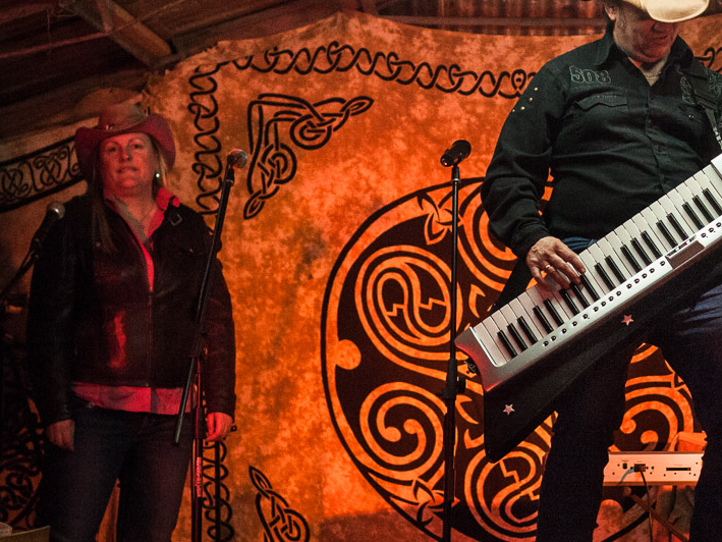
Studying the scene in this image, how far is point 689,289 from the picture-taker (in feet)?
11.9

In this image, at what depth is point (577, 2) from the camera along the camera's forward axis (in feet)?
20.1

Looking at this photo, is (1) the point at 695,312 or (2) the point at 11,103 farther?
(2) the point at 11,103

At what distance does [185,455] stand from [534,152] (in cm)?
185

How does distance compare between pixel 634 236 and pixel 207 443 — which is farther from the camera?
pixel 207 443

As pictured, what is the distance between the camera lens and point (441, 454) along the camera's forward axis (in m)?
5.79

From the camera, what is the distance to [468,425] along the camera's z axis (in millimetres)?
5766

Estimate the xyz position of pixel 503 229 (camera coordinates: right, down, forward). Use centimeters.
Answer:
(38, -11, 386)

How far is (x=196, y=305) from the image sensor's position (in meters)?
5.26

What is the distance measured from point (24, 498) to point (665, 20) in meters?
3.47

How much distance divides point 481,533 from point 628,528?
2.41 feet

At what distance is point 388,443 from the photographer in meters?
5.88

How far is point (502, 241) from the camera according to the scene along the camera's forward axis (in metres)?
3.89

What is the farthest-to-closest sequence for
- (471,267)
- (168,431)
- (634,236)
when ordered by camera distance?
(471,267), (168,431), (634,236)

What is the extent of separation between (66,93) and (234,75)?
28.0 inches

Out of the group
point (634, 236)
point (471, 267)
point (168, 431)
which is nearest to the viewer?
point (634, 236)

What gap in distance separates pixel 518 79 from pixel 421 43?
1.42 ft

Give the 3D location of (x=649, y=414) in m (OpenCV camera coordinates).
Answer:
(1.15, 0.57, 5.75)

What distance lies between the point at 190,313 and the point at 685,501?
1.93 meters

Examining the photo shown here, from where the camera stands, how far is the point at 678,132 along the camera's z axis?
394 cm

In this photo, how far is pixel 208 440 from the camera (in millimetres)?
5217

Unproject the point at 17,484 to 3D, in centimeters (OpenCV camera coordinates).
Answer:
(-136, 86, 613)

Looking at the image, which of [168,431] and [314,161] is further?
[314,161]
